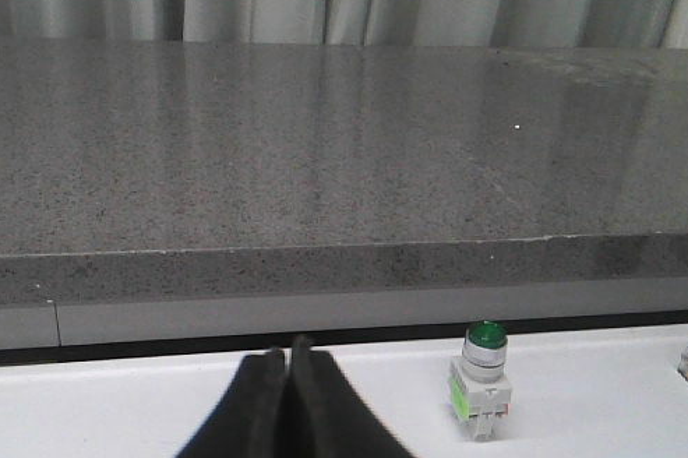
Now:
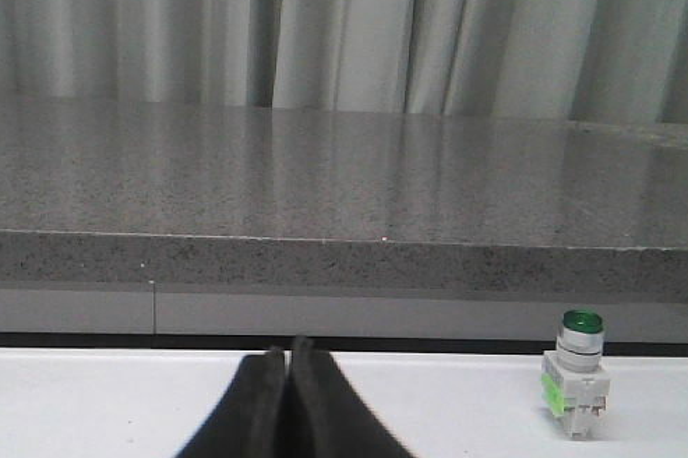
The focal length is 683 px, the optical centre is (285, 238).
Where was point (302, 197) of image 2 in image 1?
[210, 184]
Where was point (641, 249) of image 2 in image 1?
[547, 238]
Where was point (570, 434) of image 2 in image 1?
[474, 436]
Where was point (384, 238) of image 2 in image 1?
[295, 241]
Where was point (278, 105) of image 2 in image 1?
[189, 38]
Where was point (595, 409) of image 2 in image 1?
[497, 414]
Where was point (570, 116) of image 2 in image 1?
[491, 42]
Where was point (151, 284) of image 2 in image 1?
[49, 302]
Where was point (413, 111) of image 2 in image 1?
[333, 40]
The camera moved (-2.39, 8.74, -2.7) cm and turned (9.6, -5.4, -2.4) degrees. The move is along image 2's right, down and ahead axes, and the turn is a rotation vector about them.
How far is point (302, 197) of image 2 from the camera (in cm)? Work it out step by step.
In image 1: (210, 184)
Lens distortion: small
Corrected for the turn = (210, 184) rotated by (-9.6, 5.4, 2.4) degrees = (275, 297)
Parallax in y = 297 − 197 = 100 px
Pixels from centre = 297 − 238 = 59 px
Depth = (focal length × move down − pixels from centre × move ahead) ÷ parallax = (683 × 8.74 − 59 × (-2.7)) ÷ 100 = (5969.42 − (-159.3)) ÷ 100 = 6128.72 ÷ 100 = 61.3 cm
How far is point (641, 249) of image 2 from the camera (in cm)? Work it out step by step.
In image 1: (547, 238)
Lens distortion: small
Corrected for the turn = (547, 238) rotated by (-9.6, 5.4, 2.4) degrees = (626, 369)
Parallax in y = 369 − 249 = 120 px
Pixels from centre = 369 − 238 = 131 px
Depth = (focal length × move down − pixels from centre × move ahead) ÷ parallax = (683 × 8.74 − 131 × (-2.7)) ÷ 120 = (5969.42 − (-353.7)) ÷ 120 = 6323.12 ÷ 120 = 52.7 cm
